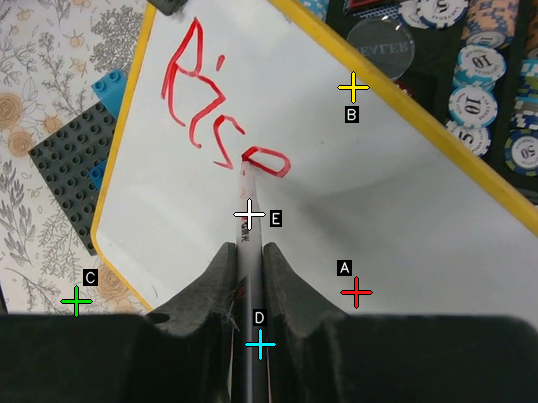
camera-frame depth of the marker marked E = 14.9 cm
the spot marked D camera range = 9.7 cm
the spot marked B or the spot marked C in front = The spot marked B
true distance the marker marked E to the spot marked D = 6.2 cm
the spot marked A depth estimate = 18.4 cm
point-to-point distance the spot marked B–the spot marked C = 33.9 cm
